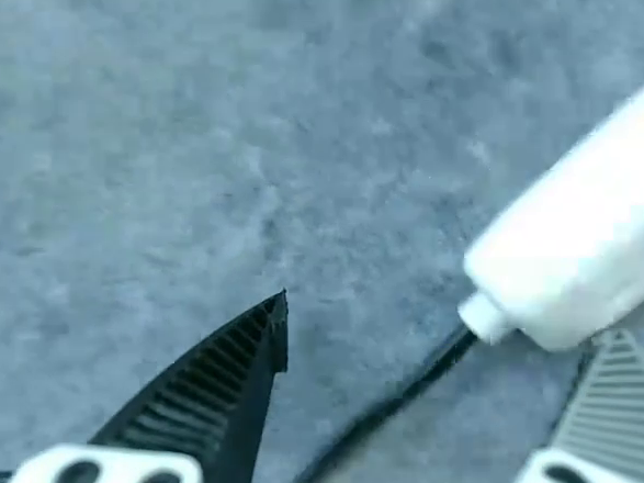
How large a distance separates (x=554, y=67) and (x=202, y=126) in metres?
0.079

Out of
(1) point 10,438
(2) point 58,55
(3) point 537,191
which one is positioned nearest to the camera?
(3) point 537,191

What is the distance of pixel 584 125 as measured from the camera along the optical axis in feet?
0.354

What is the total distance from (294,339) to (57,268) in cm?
6.5

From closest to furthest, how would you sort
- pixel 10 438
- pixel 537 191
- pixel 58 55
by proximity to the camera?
pixel 537 191 → pixel 58 55 → pixel 10 438

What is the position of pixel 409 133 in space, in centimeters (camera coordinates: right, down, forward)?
(2.0, -2.4, 11.2)

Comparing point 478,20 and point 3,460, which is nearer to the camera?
point 478,20

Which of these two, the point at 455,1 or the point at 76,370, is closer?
the point at 455,1

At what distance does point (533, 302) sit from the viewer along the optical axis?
9.6 centimetres

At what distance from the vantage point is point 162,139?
0.120 meters

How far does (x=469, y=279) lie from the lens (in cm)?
11.7

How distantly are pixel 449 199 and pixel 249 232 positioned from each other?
1.89 inches

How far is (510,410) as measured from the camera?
12.2cm

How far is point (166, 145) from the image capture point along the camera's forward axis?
12.0 cm

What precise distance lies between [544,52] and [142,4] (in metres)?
0.090

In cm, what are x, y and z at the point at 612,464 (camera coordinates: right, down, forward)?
(4.3, 3.3, 7.3)

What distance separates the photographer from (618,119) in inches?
3.57

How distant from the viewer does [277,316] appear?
0.374 feet

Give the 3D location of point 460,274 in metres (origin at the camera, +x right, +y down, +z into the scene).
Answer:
(0.032, 0.008, 0.117)

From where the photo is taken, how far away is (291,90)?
0.114 meters

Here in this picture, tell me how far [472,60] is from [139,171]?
0.081 metres

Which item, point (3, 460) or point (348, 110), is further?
point (3, 460)

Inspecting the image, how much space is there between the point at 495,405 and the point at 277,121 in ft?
0.283
